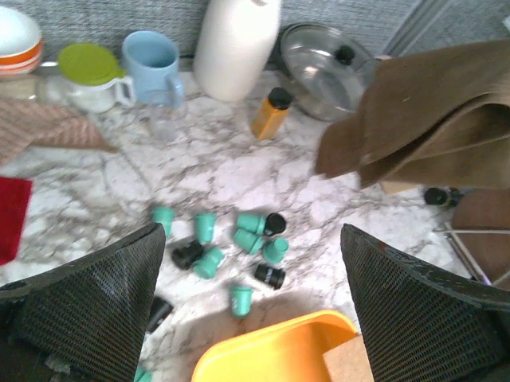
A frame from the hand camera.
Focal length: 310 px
Query: With sorted(objs, key=lambda o: -o.x), would the red cloth seen at x=14, y=190 appear before or after a detection at the image's centre column?
Result: after
Query: Sliding the brown cloth seen at x=29, y=123 straight sideways out of the frame, which way is the shorter trip, right or left?
Result: left
